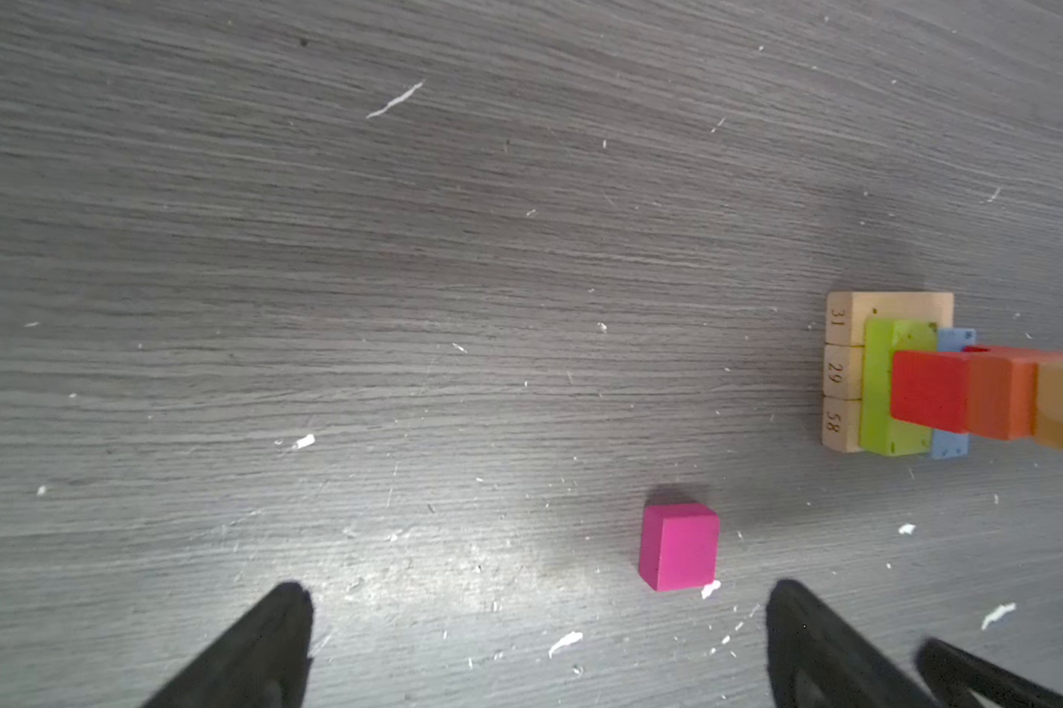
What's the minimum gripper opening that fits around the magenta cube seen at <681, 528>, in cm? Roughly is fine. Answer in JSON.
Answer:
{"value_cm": 3}
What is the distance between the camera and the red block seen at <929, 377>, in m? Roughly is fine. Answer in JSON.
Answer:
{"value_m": 0.22}
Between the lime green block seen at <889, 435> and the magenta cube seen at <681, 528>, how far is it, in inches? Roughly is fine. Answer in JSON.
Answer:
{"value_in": 4}
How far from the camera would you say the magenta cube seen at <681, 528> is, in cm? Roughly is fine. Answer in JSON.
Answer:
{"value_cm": 21}
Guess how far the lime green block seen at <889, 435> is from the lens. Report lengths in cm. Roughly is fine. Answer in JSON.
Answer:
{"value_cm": 23}
